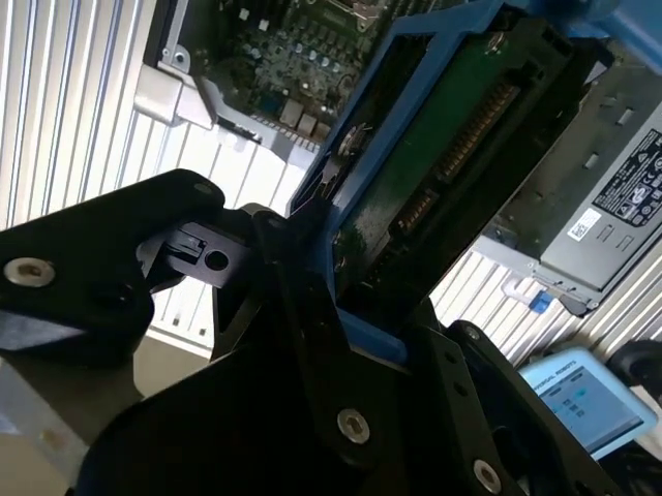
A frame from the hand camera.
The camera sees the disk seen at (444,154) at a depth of 4.0 inches.
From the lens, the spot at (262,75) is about 16.8 inches away.
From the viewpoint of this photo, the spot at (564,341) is 22.3 inches away.
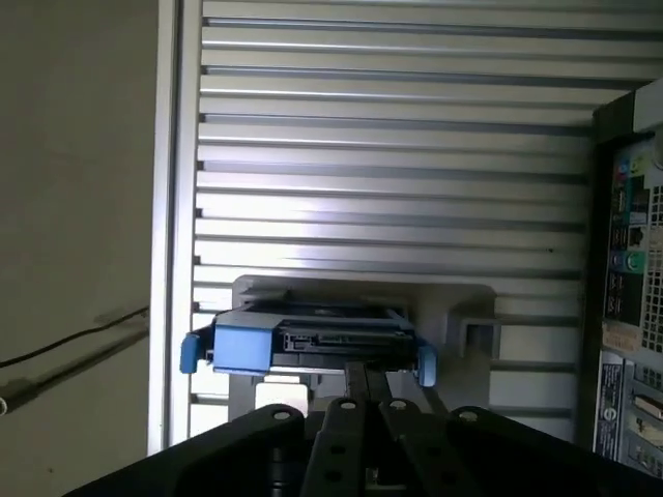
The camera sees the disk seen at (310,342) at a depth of 7.7 inches.
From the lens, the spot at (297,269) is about 13.8 inches away.
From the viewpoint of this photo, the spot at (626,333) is 12.1 inches away.
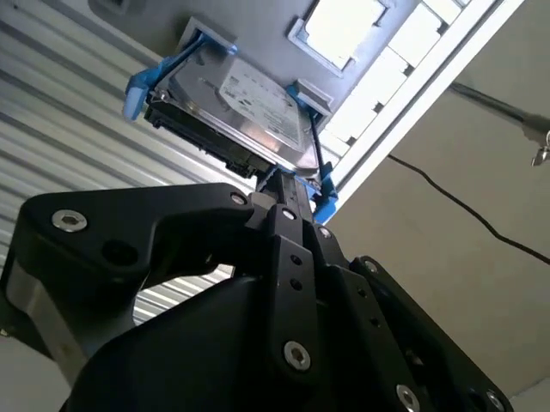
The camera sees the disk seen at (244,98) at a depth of 8.3 inches.
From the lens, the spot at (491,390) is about 3.2 inches away.
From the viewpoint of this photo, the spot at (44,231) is 2.6 inches away.
